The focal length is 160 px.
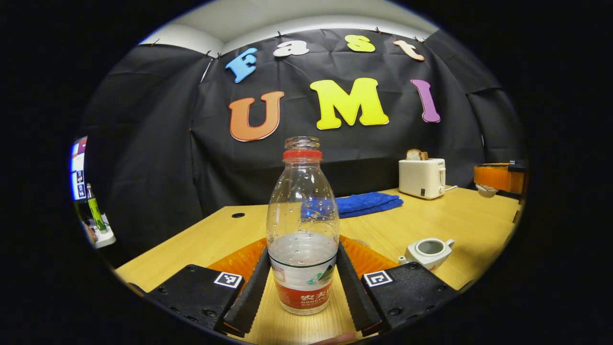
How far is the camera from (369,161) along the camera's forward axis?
58.8 cm

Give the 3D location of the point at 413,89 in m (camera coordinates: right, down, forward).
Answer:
(0.559, -0.505, 0.523)

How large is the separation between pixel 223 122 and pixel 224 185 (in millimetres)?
349

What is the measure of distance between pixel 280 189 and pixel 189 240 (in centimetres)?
37.2

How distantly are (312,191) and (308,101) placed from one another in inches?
24.62

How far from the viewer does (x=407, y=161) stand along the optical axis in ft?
1.625

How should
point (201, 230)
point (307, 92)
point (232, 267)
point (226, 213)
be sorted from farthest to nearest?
point (307, 92) > point (226, 213) > point (201, 230) > point (232, 267)

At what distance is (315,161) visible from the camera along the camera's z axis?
0.100 metres

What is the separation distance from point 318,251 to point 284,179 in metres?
0.059

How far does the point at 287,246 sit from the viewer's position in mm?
90

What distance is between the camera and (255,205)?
0.607 m

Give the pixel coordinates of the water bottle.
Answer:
[302, 229]

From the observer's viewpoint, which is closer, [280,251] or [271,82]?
[280,251]

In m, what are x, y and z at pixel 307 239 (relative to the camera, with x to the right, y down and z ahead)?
(0.001, 0.046, 0.090)

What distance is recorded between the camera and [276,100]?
613mm

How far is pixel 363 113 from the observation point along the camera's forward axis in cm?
57.5

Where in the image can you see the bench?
(459, 215)

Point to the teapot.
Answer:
(427,251)

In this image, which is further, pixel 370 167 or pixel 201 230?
pixel 370 167

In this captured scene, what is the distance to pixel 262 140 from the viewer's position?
24.26 inches
